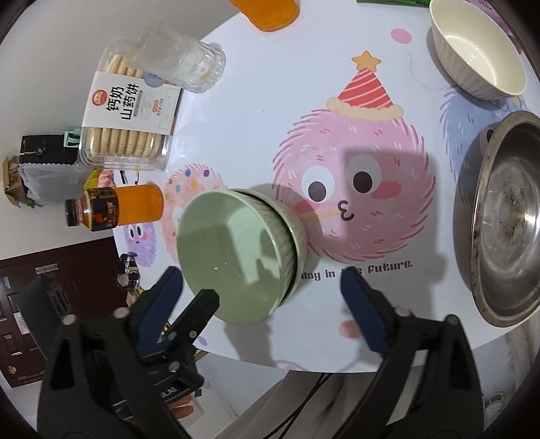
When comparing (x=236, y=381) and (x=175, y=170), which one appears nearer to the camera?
(x=175, y=170)

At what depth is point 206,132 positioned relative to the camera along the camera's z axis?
0.860ft

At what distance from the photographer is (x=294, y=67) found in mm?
189

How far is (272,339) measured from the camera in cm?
24.9

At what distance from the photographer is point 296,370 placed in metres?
0.236

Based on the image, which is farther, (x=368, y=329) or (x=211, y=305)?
(x=211, y=305)

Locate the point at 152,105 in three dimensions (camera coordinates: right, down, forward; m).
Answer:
(-0.165, -0.163, 0.254)

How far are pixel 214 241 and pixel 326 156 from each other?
147 mm

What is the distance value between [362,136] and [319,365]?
282 millimetres

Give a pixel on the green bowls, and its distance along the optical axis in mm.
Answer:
[236,253], 228 mm

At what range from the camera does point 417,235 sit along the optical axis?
0.498 feet

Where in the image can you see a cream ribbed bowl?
[479,51]

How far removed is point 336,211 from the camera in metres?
0.191

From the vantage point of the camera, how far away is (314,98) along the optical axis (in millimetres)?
185

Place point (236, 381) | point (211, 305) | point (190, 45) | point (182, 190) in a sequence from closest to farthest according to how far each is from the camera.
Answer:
point (211, 305)
point (190, 45)
point (182, 190)
point (236, 381)

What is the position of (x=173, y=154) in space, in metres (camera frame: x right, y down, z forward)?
(-0.138, -0.092, 0.300)

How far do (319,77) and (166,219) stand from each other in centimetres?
30.9

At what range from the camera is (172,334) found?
10.5 centimetres

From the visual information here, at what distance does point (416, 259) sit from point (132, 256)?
1.733ft
